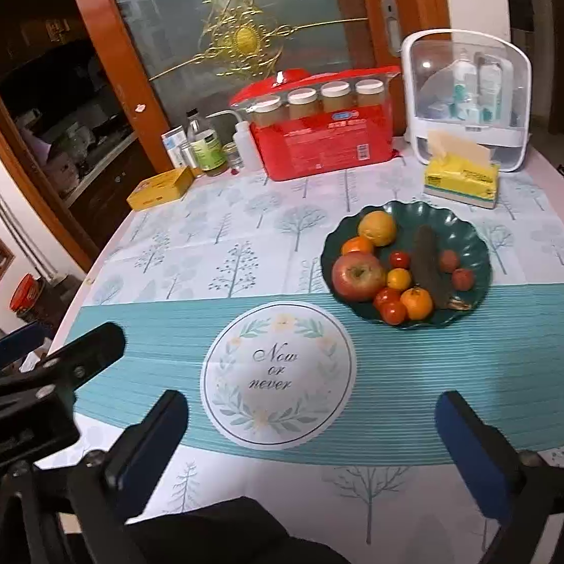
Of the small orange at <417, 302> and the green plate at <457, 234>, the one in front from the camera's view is the small orange.
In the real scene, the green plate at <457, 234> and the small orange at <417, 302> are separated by 16.9 centimeters, point to point.
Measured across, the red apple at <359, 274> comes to 6.6 centimeters.
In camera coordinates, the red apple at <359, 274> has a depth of 36.7 centimeters.
